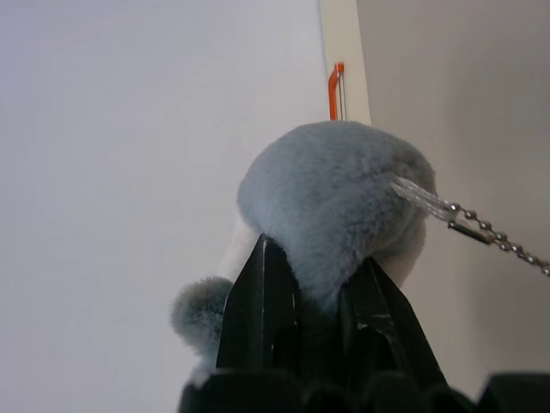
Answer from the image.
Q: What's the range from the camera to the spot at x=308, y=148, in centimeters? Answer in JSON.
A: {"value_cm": 8.1}
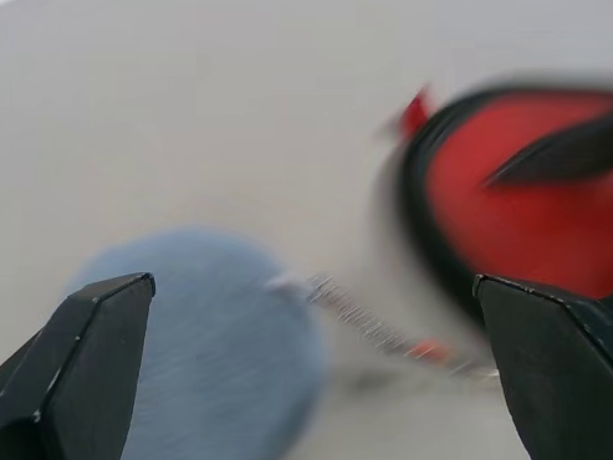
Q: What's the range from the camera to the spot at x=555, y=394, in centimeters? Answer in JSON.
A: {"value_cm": 7.8}
